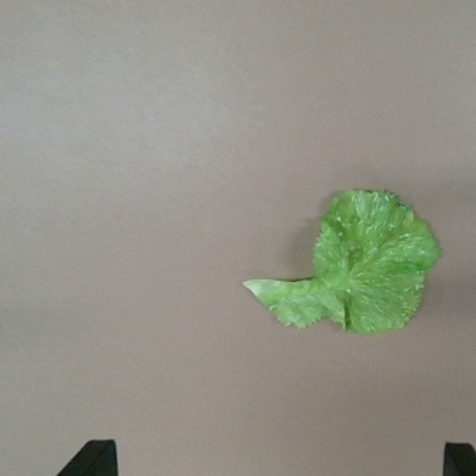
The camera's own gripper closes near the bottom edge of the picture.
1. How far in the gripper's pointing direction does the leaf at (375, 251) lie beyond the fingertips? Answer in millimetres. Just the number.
322
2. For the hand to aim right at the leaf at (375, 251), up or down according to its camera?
up
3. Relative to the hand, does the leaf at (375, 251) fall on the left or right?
right
